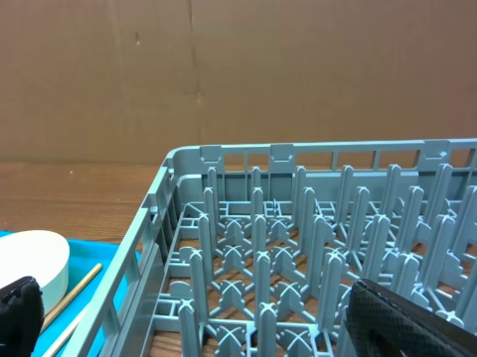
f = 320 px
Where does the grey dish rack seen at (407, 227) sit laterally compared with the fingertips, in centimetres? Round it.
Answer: Right: 22 centimetres.
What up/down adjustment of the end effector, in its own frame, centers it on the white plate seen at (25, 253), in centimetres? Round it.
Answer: Down: 15 centimetres.
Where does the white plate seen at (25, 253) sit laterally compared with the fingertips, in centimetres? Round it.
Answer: Left: 18 centimetres.
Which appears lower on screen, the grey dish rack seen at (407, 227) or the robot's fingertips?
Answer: The robot's fingertips.
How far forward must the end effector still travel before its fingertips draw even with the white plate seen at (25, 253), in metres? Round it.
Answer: About 0.21 metres.
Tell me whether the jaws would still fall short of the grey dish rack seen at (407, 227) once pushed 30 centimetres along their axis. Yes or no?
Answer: No.
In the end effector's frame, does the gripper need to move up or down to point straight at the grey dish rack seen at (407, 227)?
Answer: Down.
